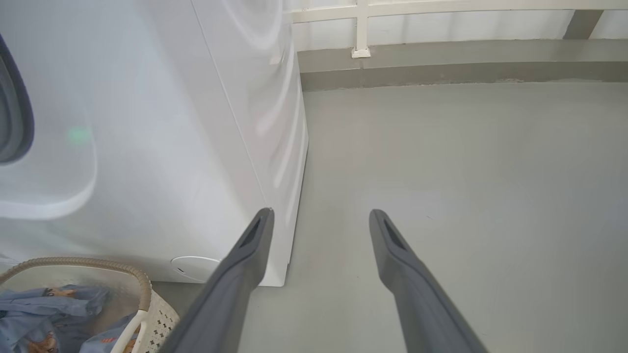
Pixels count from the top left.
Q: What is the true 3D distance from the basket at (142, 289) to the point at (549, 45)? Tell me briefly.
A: Straight line: 1374mm.
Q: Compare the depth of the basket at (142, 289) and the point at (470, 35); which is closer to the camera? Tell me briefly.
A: The basket at (142, 289).
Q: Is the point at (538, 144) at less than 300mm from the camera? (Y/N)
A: N
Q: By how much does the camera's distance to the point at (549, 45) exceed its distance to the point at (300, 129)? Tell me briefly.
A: Something like 295mm.
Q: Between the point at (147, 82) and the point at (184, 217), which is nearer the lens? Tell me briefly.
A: Should be the point at (147, 82).
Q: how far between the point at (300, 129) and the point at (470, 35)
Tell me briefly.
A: Close to 891mm.
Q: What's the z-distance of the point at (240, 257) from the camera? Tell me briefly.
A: Roughly 75mm.
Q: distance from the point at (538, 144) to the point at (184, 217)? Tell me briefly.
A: That's roughly 771mm.
